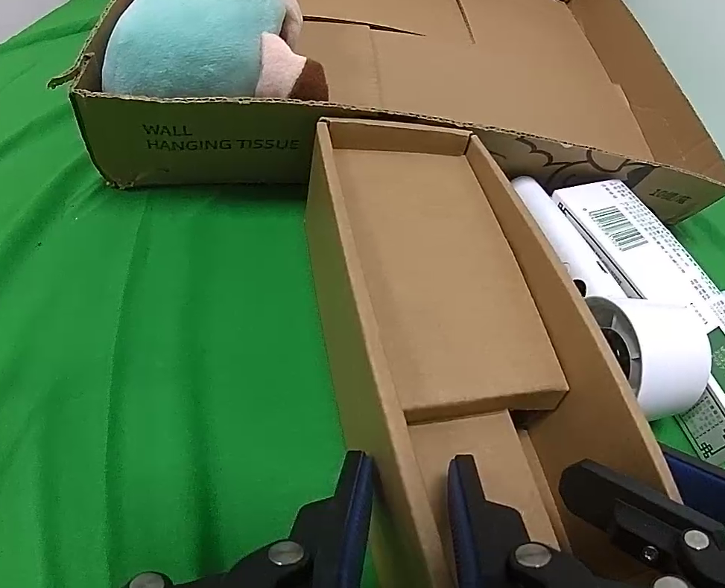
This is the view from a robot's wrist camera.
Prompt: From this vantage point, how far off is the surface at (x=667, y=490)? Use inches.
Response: That's 4.0 in.

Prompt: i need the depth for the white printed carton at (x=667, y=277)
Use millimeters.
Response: 216 mm.

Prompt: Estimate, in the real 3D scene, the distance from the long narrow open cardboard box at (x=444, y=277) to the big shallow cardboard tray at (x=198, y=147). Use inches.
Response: Best guess: 5.3 in.

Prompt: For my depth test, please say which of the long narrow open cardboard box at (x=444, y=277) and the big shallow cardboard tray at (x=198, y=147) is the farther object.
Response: the big shallow cardboard tray

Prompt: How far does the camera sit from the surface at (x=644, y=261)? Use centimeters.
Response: 22.2 cm, roughly.

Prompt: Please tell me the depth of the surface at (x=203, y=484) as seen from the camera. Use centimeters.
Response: Its depth is about 14.2 cm.

